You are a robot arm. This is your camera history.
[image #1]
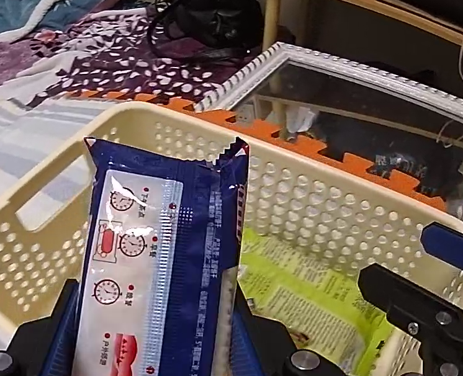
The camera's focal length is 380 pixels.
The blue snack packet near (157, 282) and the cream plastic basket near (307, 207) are 18 centimetres apart.
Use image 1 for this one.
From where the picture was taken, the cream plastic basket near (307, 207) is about 26 centimetres away.
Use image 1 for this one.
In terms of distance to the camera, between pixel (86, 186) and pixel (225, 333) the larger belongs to pixel (86, 186).
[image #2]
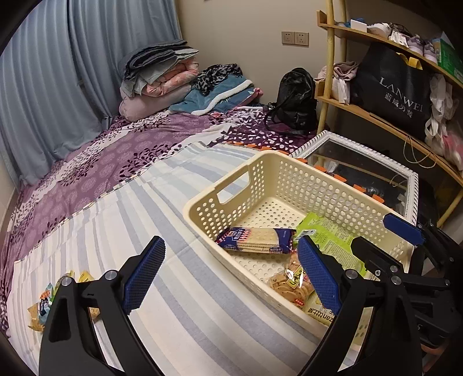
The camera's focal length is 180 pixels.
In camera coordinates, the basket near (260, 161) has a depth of 30 centimetres.
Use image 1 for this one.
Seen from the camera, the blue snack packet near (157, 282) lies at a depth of 9 centimetres.
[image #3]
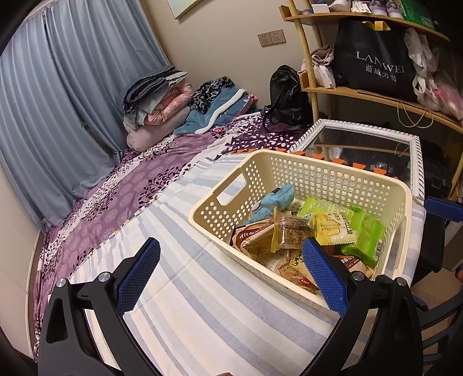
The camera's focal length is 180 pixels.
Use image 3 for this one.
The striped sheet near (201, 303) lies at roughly 25 centimetres from the camera.
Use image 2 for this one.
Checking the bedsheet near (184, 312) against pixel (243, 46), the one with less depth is the bedsheet near (184, 312).
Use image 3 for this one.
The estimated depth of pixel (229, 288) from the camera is 26 centimetres.
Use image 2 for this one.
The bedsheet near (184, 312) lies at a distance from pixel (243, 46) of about 136 centimetres.
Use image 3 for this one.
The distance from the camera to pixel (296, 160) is 28 centimetres.
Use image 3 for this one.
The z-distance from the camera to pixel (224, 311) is 23 centimetres.
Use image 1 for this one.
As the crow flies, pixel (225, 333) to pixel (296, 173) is 17 centimetres.
